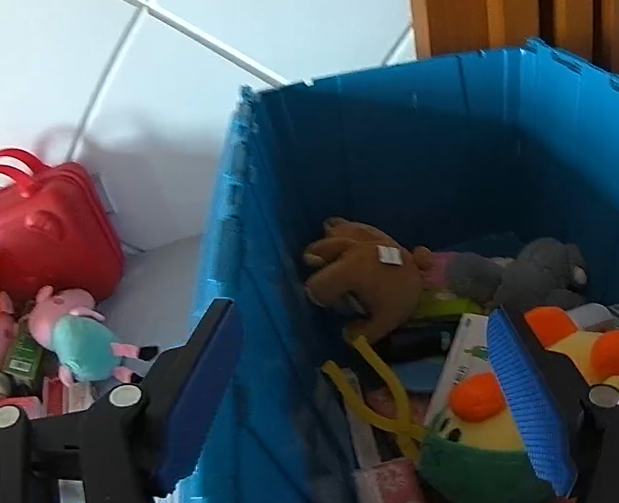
Q: From where this photo was taken, how far away is the spot at pixel (286, 222)? A rough figure will do.
A: approximately 43 centimetres
Q: need distance the spot at pixel (150, 170) to the spot at pixel (191, 386)
A rough figure will do.
A: approximately 71 centimetres
Q: Say how much deeper the spot at pixel (289, 500) sits than the spot at pixel (191, 386). A rough figure will do.
A: approximately 9 centimetres
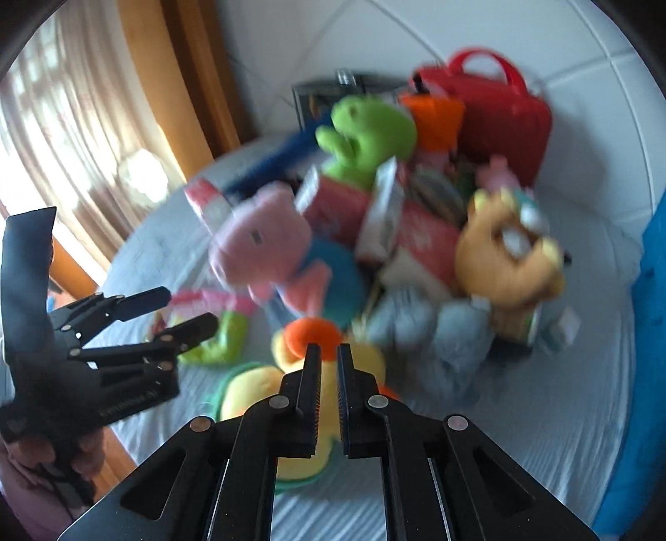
Q: From where this photo was taken, how far away is the spot at pixel (396, 146)? A rough figure will do.
A: approximately 29 centimetres
Q: need distance the spot at pixel (271, 313) to the spot at pixel (513, 110)
A rough figure will do.
A: approximately 50 centimetres
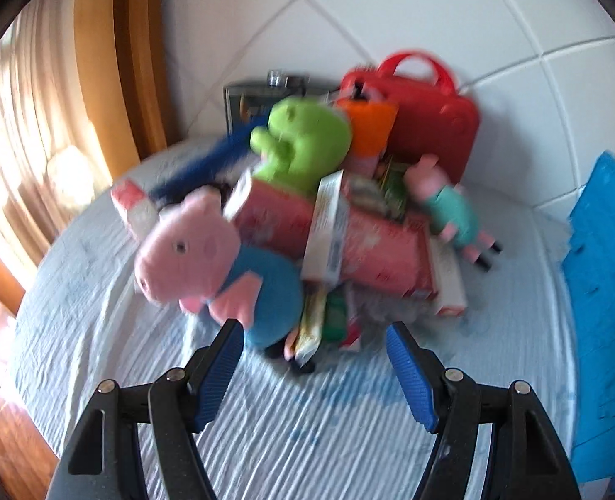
Q: From where this photo was taken, how far away is the spot at pixel (488, 182)? A rough figure will do.
A: approximately 54 centimetres
Q: need distance the spot at pixel (113, 184) to the spot at pixel (378, 364)
A rough figure will do.
A: approximately 71 centimetres
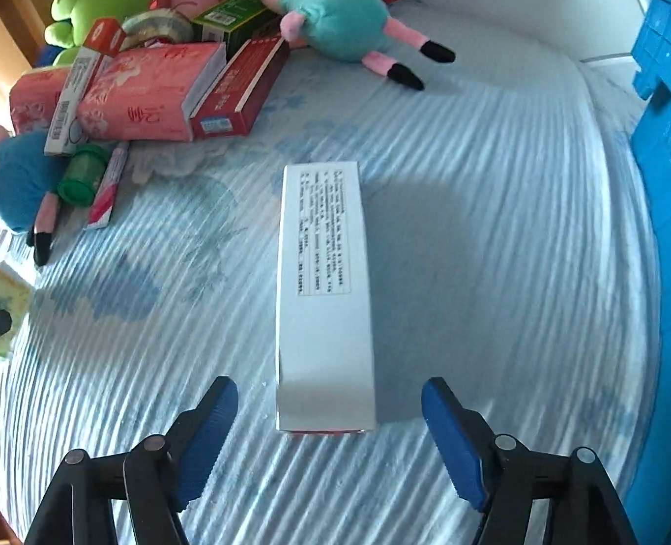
Q: From where this photo was taken, how far away is the spot at pixel (317, 517)? A rough figure will do.
A: approximately 11 centimetres
Q: need distance the spot at pixel (455, 225) to the spot at pixel (574, 274)
A rough figure will do.
A: approximately 9 centimetres
